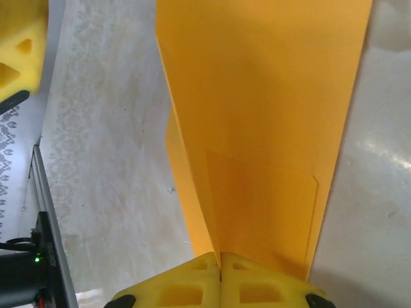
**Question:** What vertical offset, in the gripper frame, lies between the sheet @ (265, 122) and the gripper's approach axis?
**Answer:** up by 43 mm

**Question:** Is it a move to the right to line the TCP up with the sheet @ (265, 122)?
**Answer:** yes

